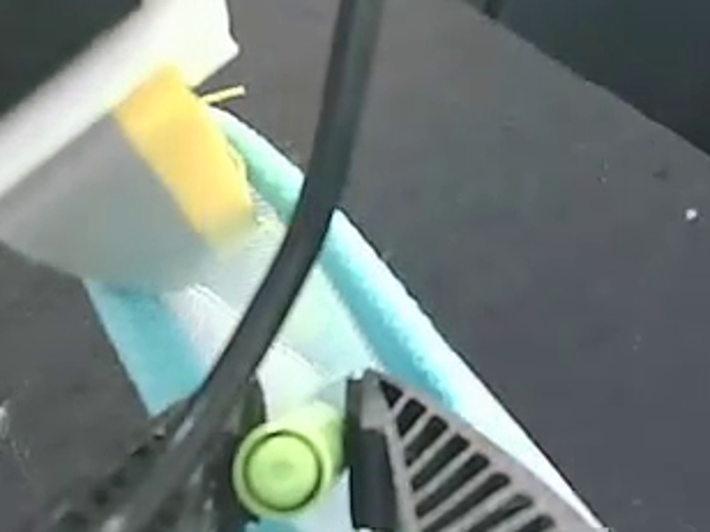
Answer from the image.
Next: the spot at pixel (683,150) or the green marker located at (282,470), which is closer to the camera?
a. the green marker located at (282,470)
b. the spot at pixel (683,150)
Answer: a
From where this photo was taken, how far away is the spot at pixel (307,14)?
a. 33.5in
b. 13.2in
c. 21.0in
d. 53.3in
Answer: c
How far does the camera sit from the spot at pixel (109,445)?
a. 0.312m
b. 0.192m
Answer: a
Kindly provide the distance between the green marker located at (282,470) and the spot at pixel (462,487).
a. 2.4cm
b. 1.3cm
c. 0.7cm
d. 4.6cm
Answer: a
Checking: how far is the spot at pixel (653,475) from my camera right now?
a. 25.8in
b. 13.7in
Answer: b
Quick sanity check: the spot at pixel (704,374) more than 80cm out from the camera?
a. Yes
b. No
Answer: b
